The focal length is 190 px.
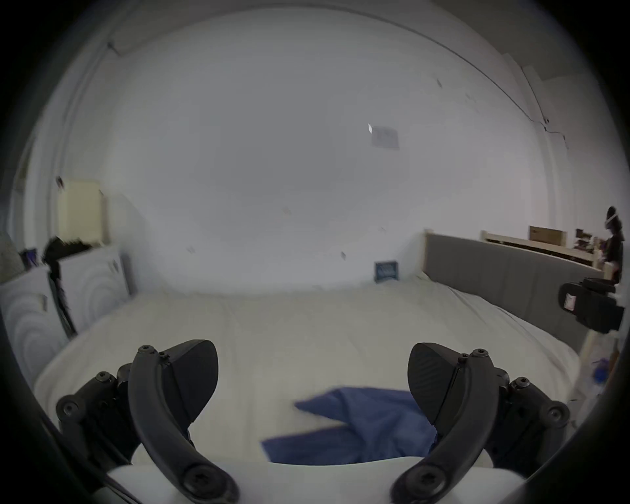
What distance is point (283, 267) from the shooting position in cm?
112.9

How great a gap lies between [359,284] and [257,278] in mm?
660

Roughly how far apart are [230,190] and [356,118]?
0.942 m

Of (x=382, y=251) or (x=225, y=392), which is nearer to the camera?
(x=225, y=392)

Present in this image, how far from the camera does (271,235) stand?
1.089 meters

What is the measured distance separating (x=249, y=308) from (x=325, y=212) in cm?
69.2

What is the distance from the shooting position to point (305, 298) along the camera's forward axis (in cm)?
97.1

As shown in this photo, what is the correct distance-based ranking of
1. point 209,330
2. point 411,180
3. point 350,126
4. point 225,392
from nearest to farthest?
1. point 225,392
2. point 209,330
3. point 350,126
4. point 411,180

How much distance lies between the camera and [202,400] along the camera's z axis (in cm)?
6.0

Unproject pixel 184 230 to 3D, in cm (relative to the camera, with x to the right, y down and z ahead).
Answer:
(-83.8, -14.4, 100.5)

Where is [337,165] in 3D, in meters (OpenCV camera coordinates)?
(0.138, -0.542, 1.068)

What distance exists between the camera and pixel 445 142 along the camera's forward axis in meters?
1.131

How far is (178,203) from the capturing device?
0.966 metres

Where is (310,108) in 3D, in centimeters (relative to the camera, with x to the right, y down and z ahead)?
(-3.1, -93.2, 96.9)

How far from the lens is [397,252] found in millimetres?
1222

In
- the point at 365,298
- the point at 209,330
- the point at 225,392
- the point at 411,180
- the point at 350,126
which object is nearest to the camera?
the point at 225,392

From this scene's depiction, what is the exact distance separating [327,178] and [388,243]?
583mm

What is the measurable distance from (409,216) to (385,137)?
0.582m

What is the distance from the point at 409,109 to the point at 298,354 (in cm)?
170.9

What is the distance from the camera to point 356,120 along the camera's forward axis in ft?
3.362

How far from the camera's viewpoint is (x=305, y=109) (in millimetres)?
967

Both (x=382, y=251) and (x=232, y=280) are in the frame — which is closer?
(x=232, y=280)
